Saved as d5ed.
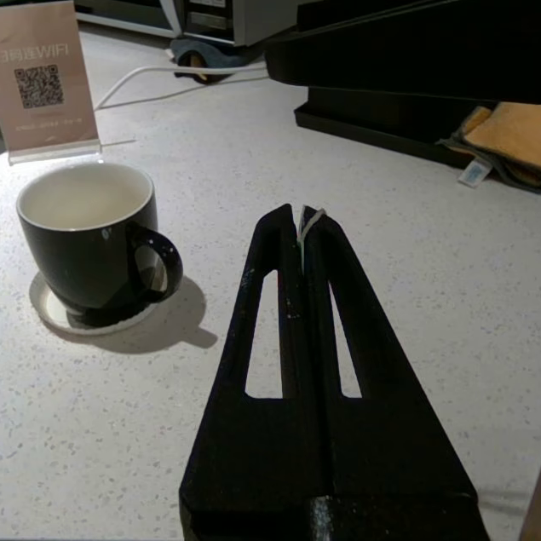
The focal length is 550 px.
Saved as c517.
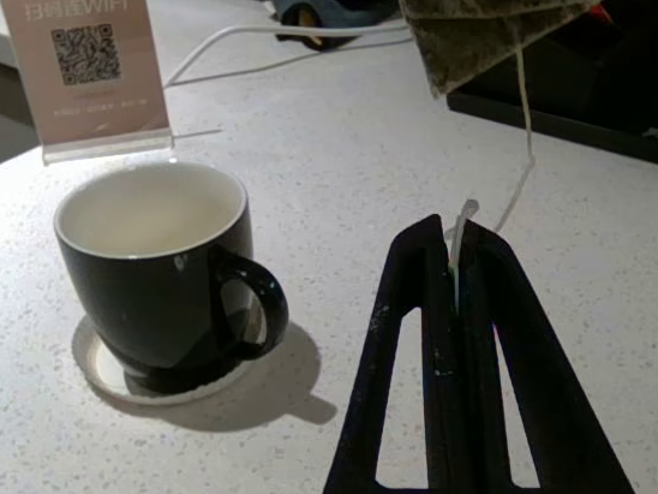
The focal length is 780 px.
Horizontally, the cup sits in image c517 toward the left.
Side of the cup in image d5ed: left.
